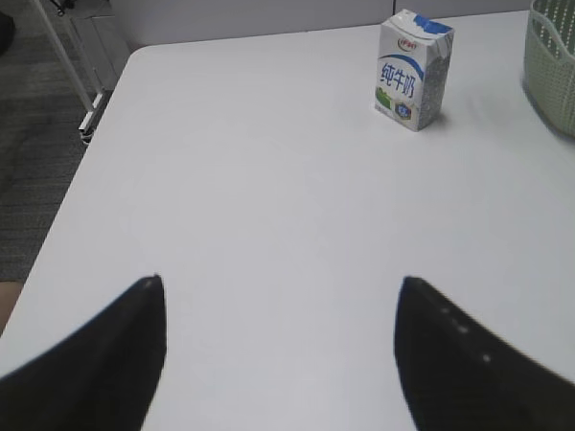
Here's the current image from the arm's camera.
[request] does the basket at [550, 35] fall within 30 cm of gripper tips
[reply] no
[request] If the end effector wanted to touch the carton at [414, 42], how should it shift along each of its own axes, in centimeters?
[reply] 12.6 right, 4.0 up and 34.2 forward
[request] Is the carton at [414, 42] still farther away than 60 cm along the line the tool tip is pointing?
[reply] no
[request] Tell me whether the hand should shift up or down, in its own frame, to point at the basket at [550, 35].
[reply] up
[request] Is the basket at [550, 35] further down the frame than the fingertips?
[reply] no
